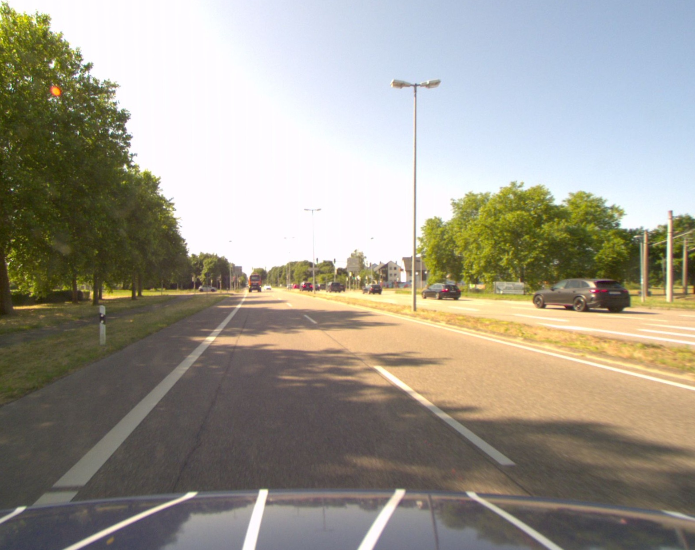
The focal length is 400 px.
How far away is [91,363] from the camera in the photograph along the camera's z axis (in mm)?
7566

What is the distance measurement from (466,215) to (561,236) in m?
20.8

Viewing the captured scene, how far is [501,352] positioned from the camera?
389 inches

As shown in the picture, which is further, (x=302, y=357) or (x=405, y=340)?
(x=405, y=340)

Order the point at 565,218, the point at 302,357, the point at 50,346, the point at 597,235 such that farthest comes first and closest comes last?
the point at 597,235, the point at 565,218, the point at 50,346, the point at 302,357

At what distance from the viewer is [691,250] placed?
198 ft

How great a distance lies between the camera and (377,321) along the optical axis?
16.7 metres

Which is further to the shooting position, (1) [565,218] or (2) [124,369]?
(1) [565,218]

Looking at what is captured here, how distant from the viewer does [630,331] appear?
48.0 ft

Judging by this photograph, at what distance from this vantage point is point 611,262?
61.9 m

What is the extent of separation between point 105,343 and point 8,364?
10.2 ft

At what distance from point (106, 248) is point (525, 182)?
52222 millimetres

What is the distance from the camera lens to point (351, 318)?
1821 centimetres

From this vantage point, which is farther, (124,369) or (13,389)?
(124,369)

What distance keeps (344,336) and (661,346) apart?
7290 millimetres

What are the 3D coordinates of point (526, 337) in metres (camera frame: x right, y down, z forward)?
(4.36, 1.63, 11.51)

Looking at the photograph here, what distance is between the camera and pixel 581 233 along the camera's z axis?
55.8 meters

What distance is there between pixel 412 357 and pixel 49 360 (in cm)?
817

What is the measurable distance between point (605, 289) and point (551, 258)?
3573 centimetres

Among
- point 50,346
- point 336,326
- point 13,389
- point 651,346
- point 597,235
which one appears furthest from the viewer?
point 597,235

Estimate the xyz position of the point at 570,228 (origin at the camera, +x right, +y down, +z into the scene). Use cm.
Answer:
(2563, -545, 5571)

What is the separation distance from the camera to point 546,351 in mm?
9605

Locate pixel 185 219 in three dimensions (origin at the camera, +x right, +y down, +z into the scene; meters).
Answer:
(-19.75, -6.66, 45.89)
